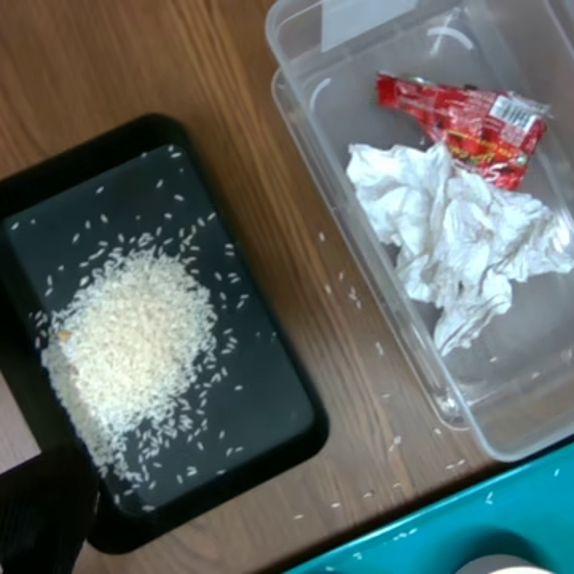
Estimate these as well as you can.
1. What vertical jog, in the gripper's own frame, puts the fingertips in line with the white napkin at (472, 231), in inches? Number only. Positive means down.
+2.3
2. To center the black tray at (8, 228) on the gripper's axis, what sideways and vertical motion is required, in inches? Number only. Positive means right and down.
(-10.0, +2.3)
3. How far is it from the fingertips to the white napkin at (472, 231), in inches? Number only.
12.1
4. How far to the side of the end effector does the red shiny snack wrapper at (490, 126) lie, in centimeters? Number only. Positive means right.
+11.0
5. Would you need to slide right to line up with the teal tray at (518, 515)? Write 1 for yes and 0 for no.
1
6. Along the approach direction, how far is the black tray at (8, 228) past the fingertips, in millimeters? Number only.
298
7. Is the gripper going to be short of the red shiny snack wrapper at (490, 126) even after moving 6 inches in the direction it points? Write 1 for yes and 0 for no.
1
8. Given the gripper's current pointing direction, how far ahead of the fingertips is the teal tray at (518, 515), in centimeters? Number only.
22.4
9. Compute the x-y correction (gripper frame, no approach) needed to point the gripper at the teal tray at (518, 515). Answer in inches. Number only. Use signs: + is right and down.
(+5.6, +10.9)
